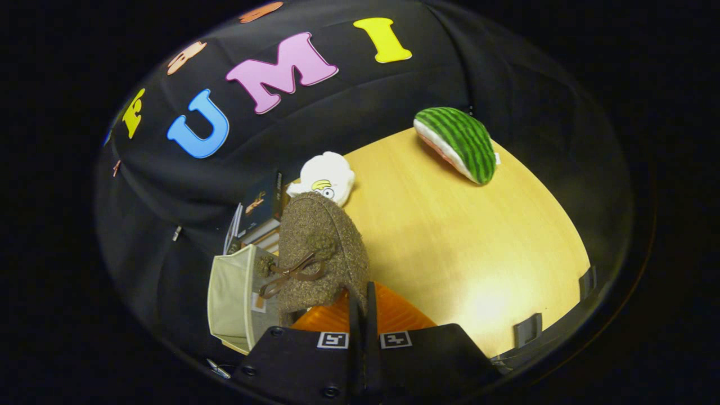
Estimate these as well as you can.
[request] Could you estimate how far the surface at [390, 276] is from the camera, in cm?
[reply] Approximately 34.2 centimeters.
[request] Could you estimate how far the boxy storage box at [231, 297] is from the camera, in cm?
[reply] Approximately 33.9 centimeters.
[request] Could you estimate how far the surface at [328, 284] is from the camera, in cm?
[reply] Approximately 11.1 centimeters.
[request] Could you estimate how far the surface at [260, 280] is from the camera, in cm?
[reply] Approximately 27.2 centimeters.
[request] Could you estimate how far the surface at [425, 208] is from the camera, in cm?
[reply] Approximately 40.3 centimeters.
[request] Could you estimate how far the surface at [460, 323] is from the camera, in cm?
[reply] Approximately 22.2 centimeters.
